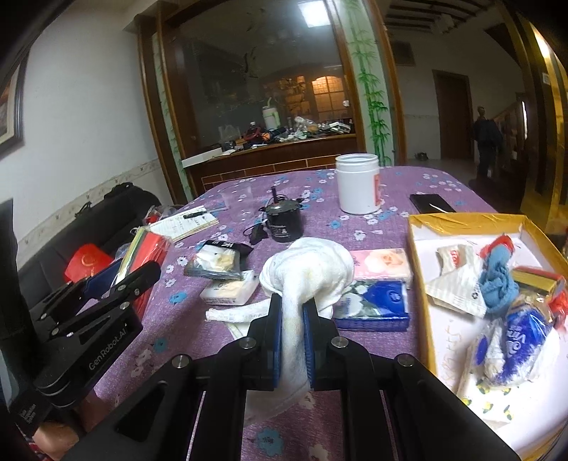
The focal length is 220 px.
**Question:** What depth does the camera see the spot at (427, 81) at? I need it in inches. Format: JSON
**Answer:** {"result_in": 110.3}

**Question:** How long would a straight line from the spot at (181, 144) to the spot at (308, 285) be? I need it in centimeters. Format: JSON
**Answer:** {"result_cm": 166.2}

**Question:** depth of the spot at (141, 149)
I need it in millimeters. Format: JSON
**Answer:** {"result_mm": 1432}

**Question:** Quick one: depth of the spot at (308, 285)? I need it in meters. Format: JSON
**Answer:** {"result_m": 0.117}

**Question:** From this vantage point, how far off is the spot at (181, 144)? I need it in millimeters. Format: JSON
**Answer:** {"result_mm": 1352}

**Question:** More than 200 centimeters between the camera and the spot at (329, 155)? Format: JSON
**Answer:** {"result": false}

